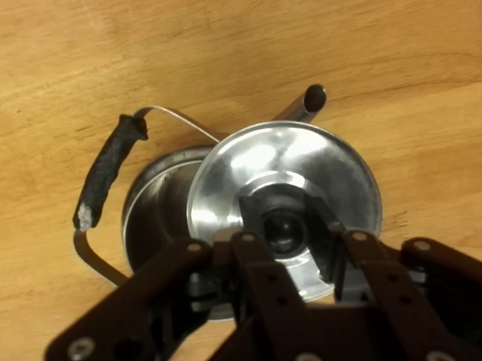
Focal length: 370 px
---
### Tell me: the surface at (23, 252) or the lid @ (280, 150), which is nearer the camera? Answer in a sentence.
The closer one is the lid @ (280, 150).

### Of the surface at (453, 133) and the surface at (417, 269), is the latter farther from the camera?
no

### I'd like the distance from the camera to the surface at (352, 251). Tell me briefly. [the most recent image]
Close to 12.4cm.

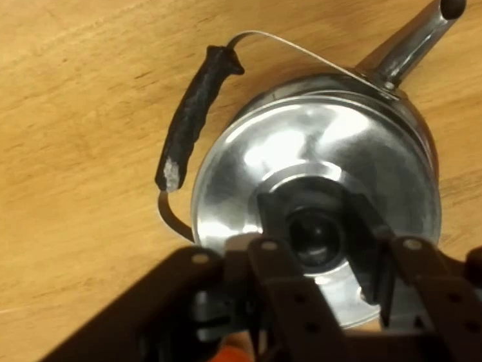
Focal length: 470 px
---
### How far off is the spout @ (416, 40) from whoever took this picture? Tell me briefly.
Estimated at 17.5cm.

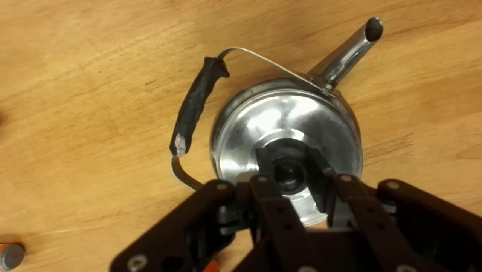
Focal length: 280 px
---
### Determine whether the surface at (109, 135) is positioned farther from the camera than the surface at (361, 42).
yes

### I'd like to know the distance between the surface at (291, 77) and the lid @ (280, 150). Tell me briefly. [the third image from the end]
Somewhere around 9.6cm.

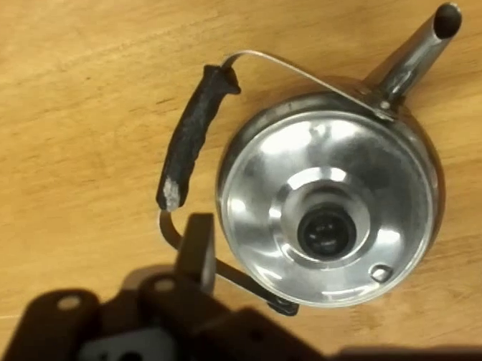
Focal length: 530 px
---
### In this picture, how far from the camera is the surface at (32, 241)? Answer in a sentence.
The camera is 36.0cm from the surface at (32, 241).

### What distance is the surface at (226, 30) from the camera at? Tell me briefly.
29.5cm from the camera.

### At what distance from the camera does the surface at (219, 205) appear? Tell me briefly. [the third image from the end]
Maybe 18.6cm.

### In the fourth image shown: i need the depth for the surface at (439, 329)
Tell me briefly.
Estimated at 32.9cm.

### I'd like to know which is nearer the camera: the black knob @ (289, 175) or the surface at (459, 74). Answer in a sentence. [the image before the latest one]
The closer one is the black knob @ (289, 175).

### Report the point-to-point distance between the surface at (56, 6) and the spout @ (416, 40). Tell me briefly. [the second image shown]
Roughly 20.3cm in a straight line.

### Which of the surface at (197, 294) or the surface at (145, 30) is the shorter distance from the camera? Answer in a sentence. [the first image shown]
It's the surface at (197, 294).

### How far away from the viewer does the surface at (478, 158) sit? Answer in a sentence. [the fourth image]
It's about 29.3cm away.

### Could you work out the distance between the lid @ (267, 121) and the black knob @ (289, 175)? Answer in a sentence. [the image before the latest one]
The distance is about 3.7cm.

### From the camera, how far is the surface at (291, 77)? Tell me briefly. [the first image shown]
Looks like 25.4cm.

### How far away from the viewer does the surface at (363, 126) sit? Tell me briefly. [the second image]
Somewhere near 17.3cm.

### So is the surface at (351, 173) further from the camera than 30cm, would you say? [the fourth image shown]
no

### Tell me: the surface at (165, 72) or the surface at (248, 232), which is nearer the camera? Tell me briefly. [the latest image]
The surface at (248, 232), it seems.

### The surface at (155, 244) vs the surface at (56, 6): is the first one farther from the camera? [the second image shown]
yes

